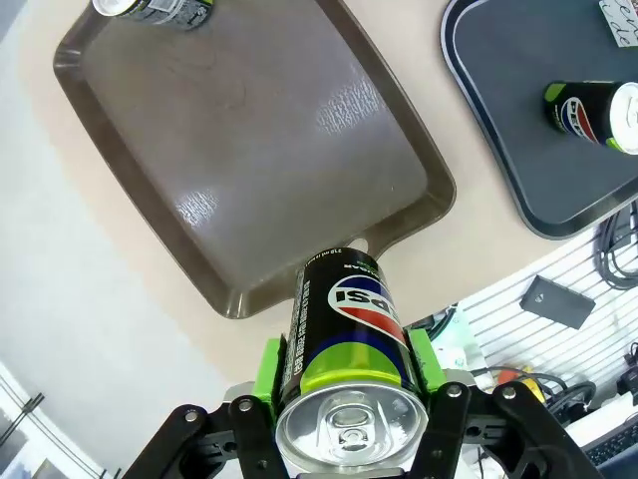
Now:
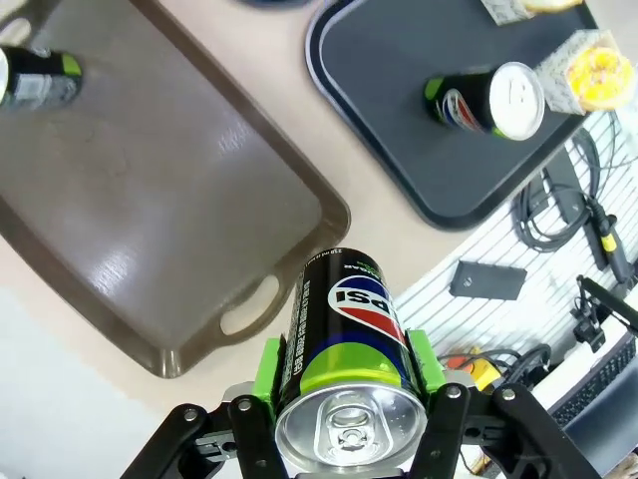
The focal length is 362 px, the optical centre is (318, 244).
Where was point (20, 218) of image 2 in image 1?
[118, 131]
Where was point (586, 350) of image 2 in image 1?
[626, 402]
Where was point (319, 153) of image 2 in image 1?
[436, 128]
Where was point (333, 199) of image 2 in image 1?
[441, 176]
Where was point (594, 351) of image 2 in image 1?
[634, 404]
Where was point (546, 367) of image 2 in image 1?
[586, 407]
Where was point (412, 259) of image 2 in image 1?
[500, 256]
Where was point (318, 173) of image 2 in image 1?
[433, 147]
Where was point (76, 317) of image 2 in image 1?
[152, 240]
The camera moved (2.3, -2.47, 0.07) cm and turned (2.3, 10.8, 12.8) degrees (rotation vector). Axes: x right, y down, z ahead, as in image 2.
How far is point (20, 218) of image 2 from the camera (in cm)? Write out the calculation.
Match in image 1: (118, 131)
Lens distortion: too large to triangulate
Estimated depth ≈ 29.9 cm
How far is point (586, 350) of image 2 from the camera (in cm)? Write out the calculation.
Match in image 1: (626, 402)
Lens distortion: too large to triangulate
Estimated depth ≈ 68.7 cm
